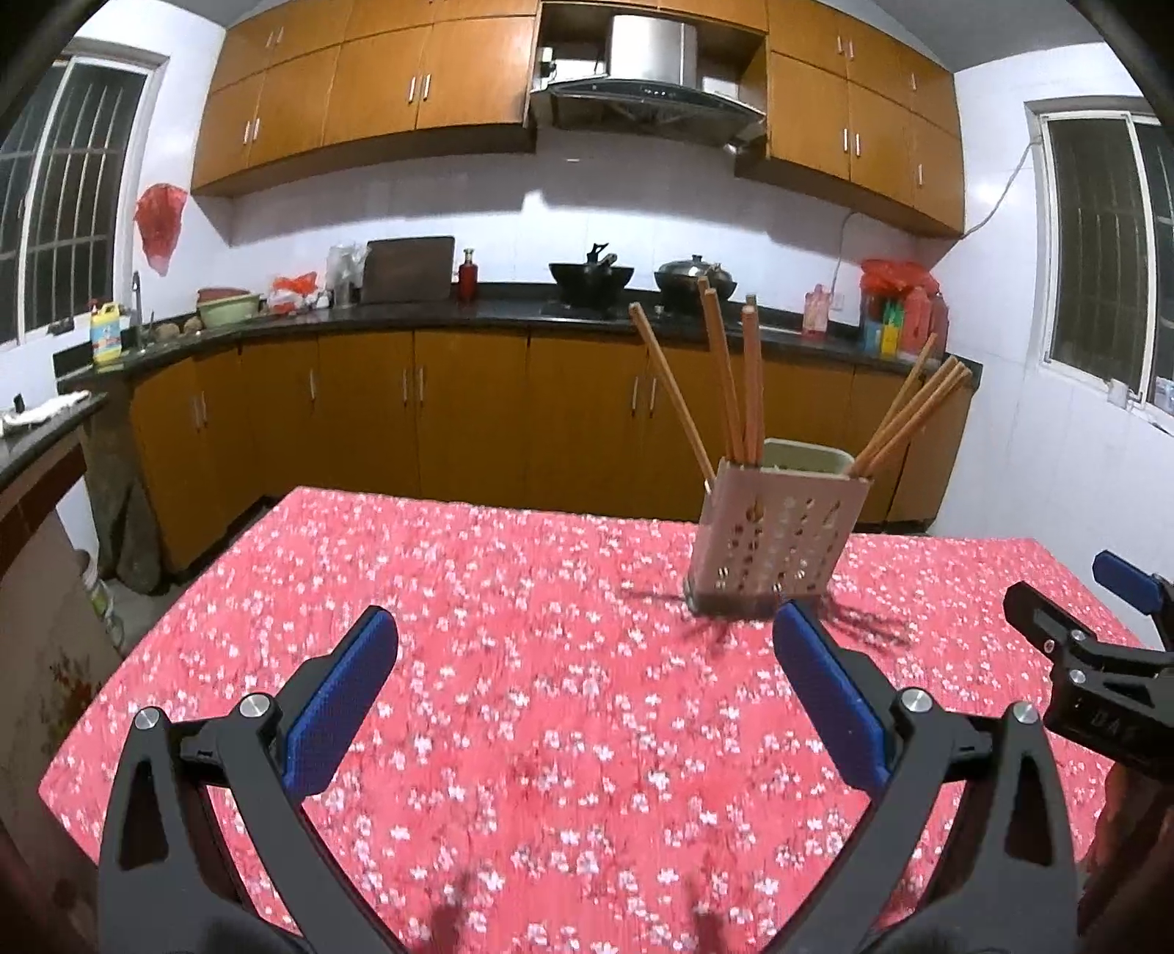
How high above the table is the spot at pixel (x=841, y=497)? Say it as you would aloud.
One hundred twenty-four millimetres.
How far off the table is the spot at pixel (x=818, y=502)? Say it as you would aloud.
One hundred eighteen millimetres.
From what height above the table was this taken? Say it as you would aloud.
Two hundred fifty-seven millimetres.
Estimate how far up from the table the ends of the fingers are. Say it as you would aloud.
One hundred seventy-one millimetres.
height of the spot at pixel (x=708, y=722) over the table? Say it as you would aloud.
Zero millimetres.
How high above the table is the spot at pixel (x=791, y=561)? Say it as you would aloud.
Fifty-eight millimetres.
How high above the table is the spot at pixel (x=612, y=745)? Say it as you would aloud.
Zero millimetres.
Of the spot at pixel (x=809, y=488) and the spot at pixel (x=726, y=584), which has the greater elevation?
The spot at pixel (x=809, y=488).
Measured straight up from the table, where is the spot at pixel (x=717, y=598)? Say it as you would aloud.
Fifteen millimetres.
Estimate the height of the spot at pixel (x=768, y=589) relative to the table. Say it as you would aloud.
Twenty-eight millimetres.
